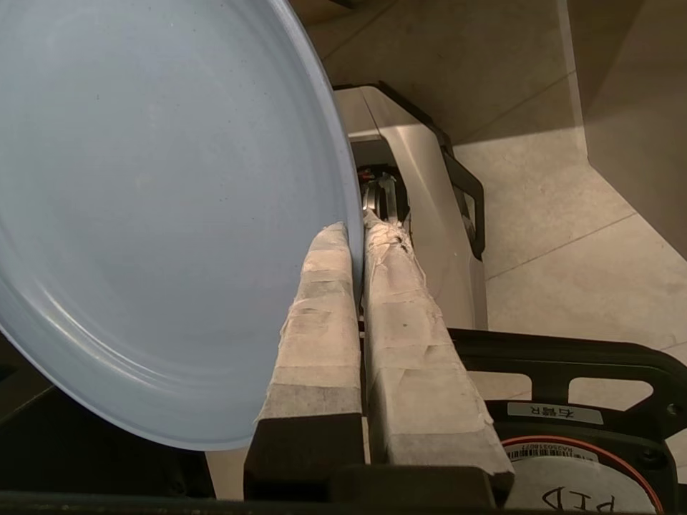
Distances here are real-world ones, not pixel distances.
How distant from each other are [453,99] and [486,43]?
126mm

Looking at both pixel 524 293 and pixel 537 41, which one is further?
pixel 524 293

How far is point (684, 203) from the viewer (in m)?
0.474

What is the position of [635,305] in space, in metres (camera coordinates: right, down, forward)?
(0.684, 0.114, 1.124)

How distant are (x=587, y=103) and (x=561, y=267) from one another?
39.5 cm

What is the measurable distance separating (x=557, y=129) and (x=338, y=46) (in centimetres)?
51.4

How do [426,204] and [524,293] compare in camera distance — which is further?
[524,293]

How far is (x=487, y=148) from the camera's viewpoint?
106.5cm

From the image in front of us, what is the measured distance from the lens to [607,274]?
3.646 ft

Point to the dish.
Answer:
(109,214)

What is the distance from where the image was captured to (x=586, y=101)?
0.913 metres

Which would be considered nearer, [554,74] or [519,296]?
[554,74]

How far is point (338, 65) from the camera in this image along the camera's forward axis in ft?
3.520

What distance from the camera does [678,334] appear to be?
112.5cm

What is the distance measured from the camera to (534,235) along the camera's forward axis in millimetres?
1116

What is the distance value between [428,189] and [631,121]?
35.2cm

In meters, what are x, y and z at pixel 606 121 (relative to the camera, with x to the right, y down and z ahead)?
(0.410, -0.212, 0.747)

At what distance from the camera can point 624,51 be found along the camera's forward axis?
581mm
